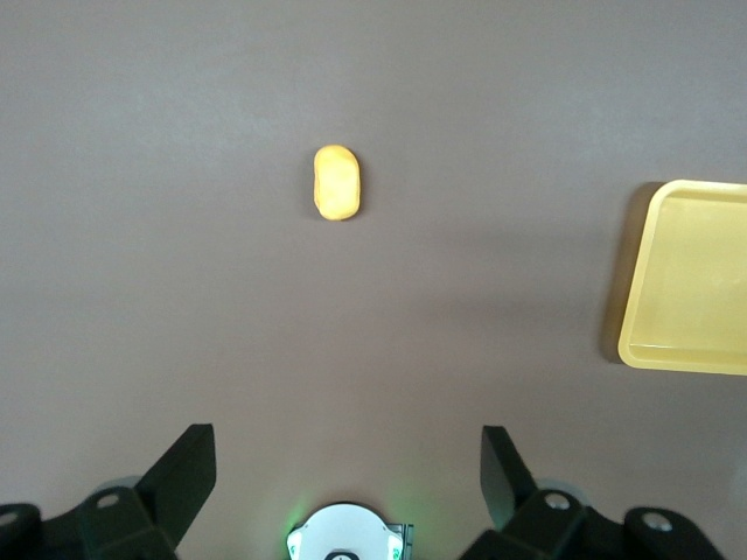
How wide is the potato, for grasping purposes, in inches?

2.3 in.

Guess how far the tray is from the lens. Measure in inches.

24.7 in.

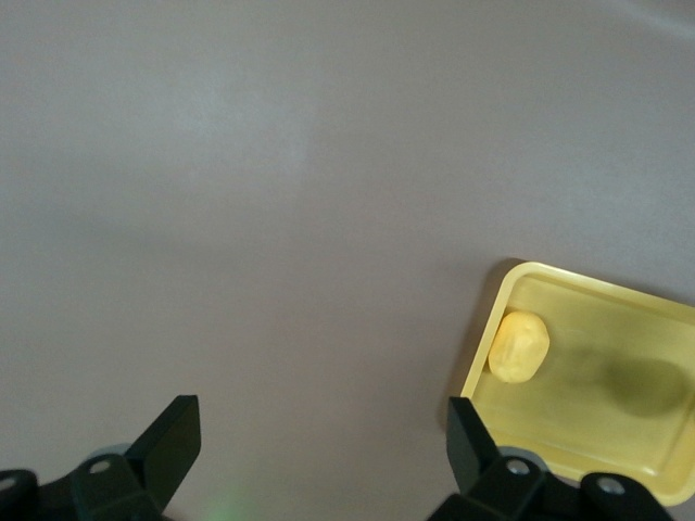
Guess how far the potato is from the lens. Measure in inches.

20.0 in.

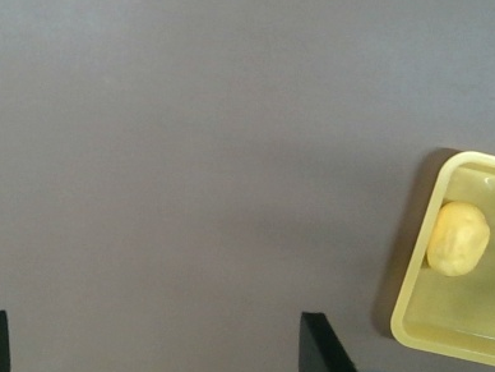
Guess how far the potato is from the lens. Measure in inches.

23.2 in.

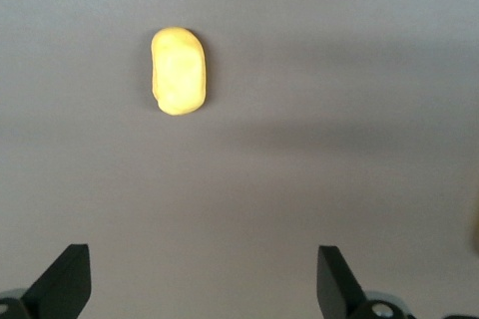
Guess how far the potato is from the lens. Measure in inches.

15.1 in.

